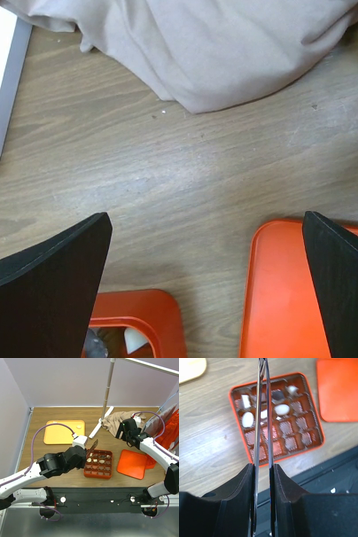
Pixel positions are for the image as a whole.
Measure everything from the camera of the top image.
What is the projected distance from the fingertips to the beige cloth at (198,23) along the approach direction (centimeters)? 15.9 centimeters.
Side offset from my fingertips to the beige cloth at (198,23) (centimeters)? Left 0.7 centimeters.
